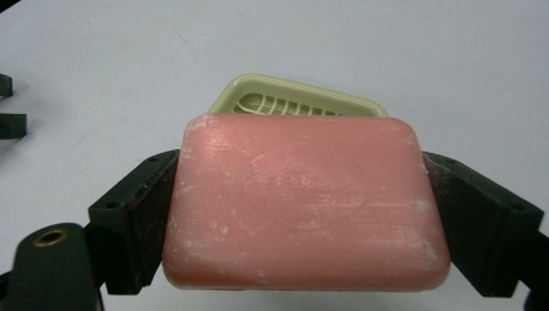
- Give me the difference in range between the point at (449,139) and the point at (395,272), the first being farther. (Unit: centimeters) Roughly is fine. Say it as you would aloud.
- Thirteen centimetres
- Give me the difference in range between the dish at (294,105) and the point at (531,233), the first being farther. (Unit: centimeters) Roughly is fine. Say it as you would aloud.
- Fifteen centimetres
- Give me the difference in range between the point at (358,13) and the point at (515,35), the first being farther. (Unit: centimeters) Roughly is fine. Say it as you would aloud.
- Five centimetres
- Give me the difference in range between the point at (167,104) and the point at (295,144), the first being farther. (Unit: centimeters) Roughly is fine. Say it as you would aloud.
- Eighteen centimetres
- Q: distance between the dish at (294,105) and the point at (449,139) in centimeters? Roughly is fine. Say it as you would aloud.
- Eleven centimetres
